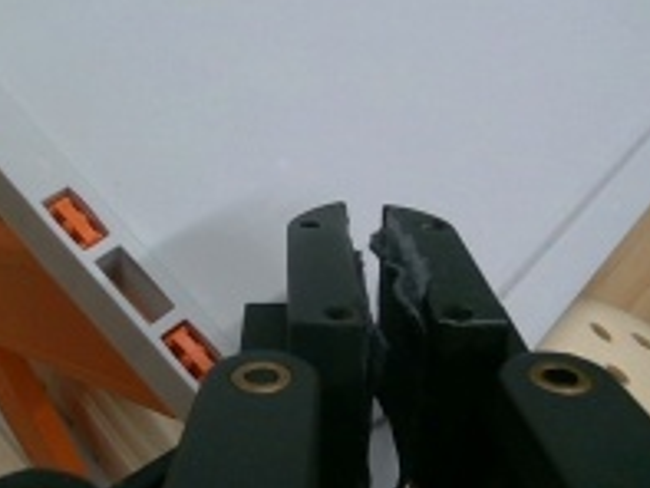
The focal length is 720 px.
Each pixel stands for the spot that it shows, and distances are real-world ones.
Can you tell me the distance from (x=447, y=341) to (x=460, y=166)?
6.7 cm

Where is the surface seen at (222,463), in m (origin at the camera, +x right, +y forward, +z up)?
(-0.009, 0.060, -0.019)

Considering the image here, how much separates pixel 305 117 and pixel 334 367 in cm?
6.4

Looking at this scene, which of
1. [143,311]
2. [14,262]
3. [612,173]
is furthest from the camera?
[612,173]

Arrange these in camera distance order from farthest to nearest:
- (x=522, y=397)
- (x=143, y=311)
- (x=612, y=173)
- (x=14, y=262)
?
(x=612, y=173)
(x=14, y=262)
(x=143, y=311)
(x=522, y=397)

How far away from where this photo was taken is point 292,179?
118 mm

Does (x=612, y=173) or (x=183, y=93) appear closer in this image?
(x=183, y=93)

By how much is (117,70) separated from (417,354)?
0.07 metres

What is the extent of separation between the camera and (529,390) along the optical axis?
71 millimetres

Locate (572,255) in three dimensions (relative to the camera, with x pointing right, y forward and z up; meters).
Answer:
(0.045, 0.134, -0.002)

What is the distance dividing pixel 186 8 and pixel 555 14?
9.0 cm

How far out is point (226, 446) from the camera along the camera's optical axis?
0.06m

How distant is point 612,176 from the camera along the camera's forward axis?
0.15 metres

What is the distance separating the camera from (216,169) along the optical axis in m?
0.12

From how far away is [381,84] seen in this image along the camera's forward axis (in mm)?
141

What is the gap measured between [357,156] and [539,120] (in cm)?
4.5

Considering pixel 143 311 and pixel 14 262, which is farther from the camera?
pixel 14 262

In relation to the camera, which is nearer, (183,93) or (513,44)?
(183,93)

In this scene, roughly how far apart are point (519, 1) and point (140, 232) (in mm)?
110

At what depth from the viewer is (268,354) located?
7.5 cm

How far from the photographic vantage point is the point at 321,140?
0.424 feet

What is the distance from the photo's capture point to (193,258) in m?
0.11

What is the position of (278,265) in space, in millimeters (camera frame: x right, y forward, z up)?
(-7, 102, -3)
